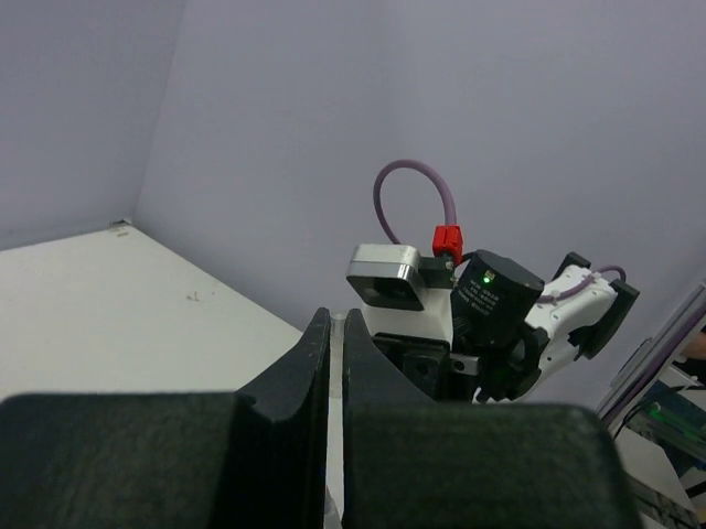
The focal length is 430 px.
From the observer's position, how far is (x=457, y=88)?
27.63 inches

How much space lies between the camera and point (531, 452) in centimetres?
3.4

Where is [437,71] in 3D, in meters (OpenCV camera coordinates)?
(0.128, -0.325, 0.705)

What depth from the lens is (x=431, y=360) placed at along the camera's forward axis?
0.785 ft

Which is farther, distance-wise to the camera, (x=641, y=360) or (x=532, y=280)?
(x=641, y=360)

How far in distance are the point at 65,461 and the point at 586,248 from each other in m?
0.772

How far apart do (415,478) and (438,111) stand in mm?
753

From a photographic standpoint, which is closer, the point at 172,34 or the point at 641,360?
the point at 641,360

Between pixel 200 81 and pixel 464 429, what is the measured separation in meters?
0.965

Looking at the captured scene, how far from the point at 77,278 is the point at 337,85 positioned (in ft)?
1.822

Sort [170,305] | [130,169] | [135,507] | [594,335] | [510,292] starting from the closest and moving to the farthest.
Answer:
[135,507]
[510,292]
[594,335]
[170,305]
[130,169]

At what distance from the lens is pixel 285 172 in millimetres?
843

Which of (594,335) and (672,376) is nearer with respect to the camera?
(594,335)

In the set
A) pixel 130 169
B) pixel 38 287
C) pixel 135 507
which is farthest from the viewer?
pixel 130 169

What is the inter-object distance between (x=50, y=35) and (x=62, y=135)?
0.159 meters

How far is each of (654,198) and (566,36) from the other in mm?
278

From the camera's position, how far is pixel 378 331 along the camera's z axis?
27.9 cm

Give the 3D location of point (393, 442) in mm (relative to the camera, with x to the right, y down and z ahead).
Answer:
(3, 14, 35)

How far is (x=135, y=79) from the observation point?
80.3 centimetres

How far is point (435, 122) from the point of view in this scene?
728mm

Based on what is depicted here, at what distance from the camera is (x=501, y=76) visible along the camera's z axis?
67.5 centimetres

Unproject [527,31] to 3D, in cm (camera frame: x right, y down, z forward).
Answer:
(25.6, -36.0, 64.8)

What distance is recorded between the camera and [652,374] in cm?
68.5
